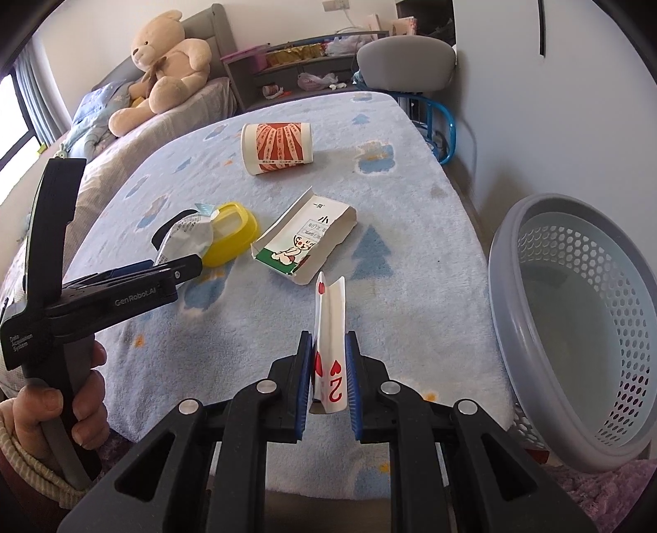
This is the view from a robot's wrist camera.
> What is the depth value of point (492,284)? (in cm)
Approximately 14.3 cm
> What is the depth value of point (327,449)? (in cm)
Approximately 11.7 cm
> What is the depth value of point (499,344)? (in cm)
Approximately 12.3 cm
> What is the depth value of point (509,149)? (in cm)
Approximately 49.4 cm
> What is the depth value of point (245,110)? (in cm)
Approximately 109.2 cm
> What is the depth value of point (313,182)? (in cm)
Approximately 27.4 cm
